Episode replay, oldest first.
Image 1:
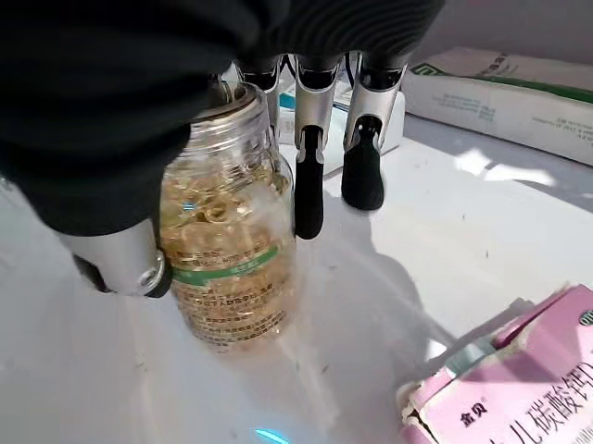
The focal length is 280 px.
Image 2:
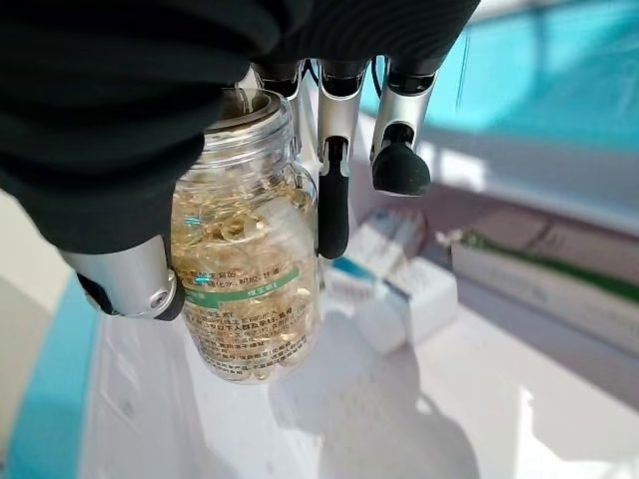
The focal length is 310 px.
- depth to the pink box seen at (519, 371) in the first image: 0.079 m
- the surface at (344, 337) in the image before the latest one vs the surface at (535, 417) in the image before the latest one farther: the surface at (344, 337) in the image before the latest one
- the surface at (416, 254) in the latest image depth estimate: 0.277 m
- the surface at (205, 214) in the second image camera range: 0.079 m
